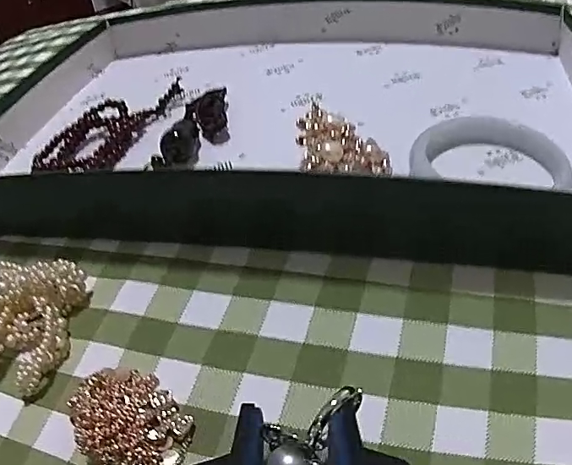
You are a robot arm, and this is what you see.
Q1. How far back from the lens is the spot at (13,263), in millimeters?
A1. Roughly 207 mm.

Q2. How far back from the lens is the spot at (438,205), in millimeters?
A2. Roughly 154 mm.

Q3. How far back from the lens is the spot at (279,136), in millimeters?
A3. Roughly 246 mm.

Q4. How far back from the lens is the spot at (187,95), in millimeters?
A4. Roughly 299 mm.

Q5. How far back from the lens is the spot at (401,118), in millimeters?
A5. Roughly 245 mm.

